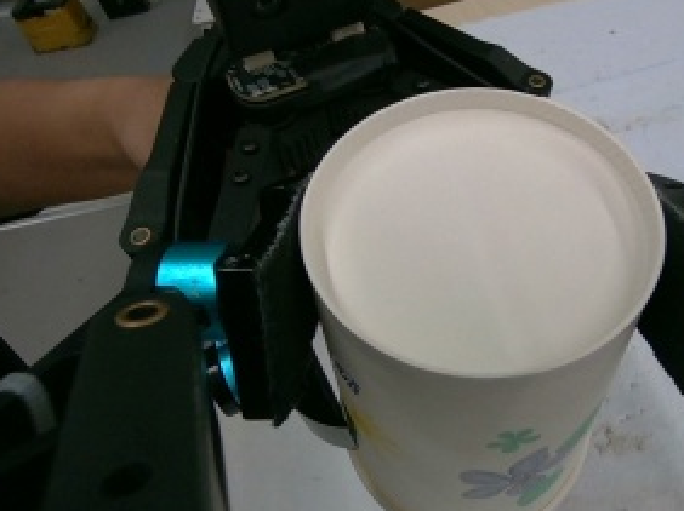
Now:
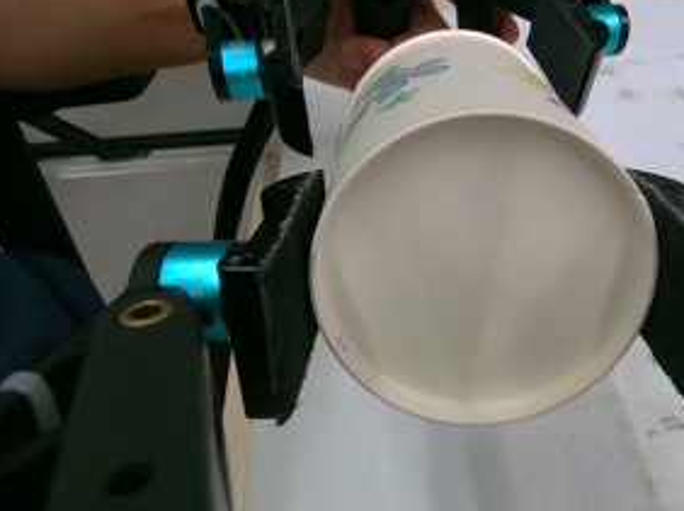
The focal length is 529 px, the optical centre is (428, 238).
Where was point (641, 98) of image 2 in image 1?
hidden
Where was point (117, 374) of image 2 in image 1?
on the gripper
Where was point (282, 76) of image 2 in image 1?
moved
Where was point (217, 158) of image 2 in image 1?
hidden
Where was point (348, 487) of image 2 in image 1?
out of view
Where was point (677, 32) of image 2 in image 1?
[593, 49]
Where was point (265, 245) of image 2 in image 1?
on the gripper
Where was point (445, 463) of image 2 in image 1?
out of view
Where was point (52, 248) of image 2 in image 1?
out of view
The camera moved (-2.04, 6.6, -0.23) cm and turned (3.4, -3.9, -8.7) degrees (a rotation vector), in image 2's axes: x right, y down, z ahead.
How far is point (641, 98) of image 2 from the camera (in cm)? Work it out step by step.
Match in image 1: hidden, so can't triangulate
Depth ~ 36.9 cm
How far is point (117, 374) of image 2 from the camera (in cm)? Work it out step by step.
Match in image 1: it moves with the camera, so can't triangulate
Depth ~ 5.8 cm
